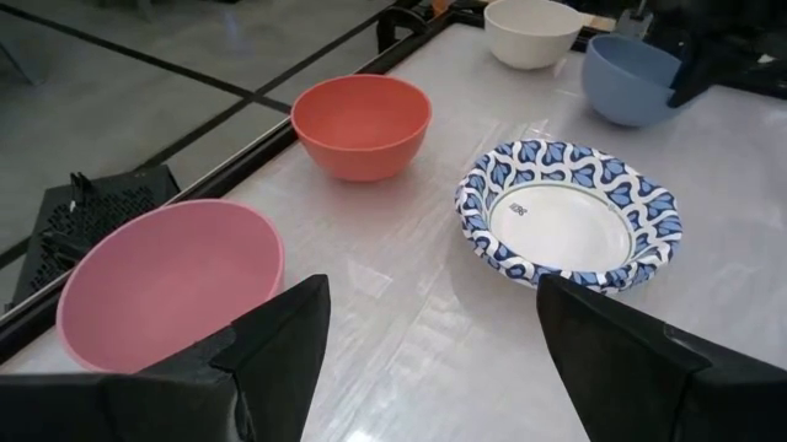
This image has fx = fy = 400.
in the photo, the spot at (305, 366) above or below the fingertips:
Below
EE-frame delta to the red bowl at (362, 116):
5 centimetres left; 1 centimetre up; 41 centimetres forward
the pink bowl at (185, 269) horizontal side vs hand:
Left
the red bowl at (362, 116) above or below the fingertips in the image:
Above
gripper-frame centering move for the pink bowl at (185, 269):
19 centimetres left, 10 centimetres down
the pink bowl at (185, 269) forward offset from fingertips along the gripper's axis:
21 centimetres
